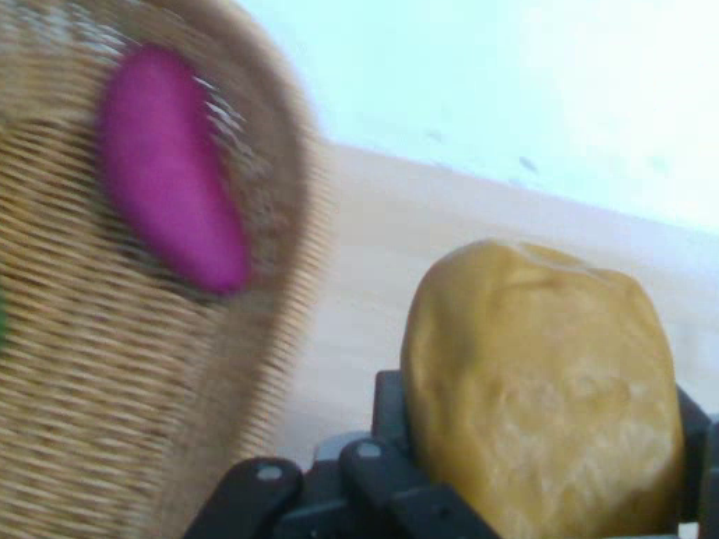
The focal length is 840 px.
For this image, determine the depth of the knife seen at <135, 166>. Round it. I can't see the knife here.
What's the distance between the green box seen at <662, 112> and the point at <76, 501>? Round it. The camera can't see the green box from here.
